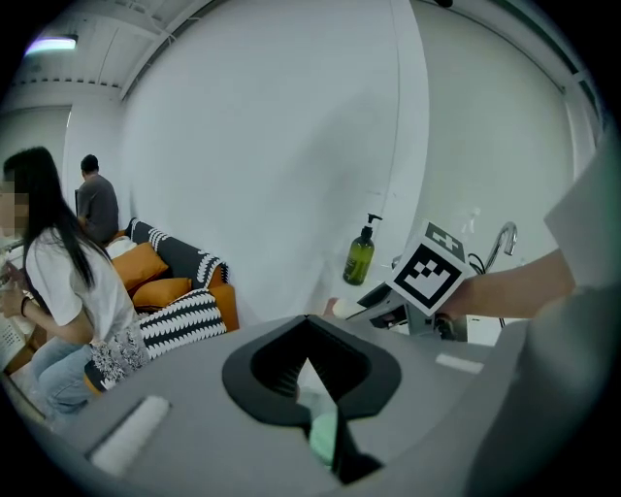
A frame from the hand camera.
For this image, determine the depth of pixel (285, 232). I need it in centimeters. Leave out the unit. 48.5
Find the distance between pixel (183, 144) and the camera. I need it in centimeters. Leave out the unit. 54.0
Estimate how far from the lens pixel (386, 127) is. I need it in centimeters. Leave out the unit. 31.0
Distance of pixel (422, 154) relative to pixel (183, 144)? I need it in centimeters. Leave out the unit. 103.0
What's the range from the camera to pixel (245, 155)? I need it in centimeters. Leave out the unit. 45.9
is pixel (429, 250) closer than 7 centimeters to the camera no
